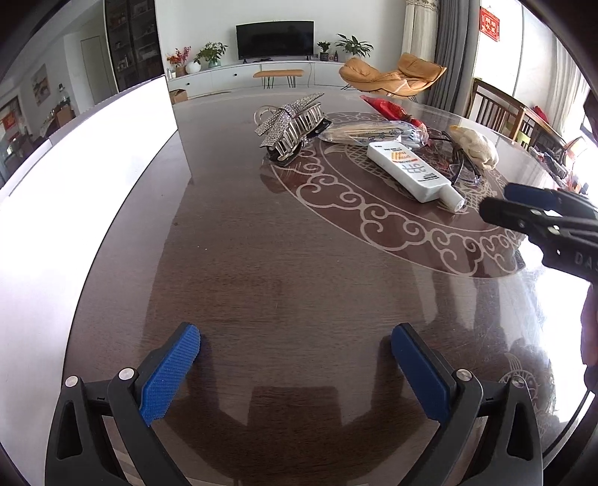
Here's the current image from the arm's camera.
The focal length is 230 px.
[request] Compute the depth of pixel (290, 119) in camera coordinates. No need to be exact. Tell me briefly.
[reply] Maybe 7 in.
[request] So how far away from us is the white container near (408, 171) in this picture? No need to be exact. Tell me briefly.
[reply] 7 in, roughly.
[request] Give me the range from the camera to pixel (304, 224). No need to be exact. Tell me briefly.
[reply] Roughly 6 in from the viewpoint.
[request] Relative to the camera, is pixel (453, 398) nearer than pixel (315, 74)?
[reply] yes
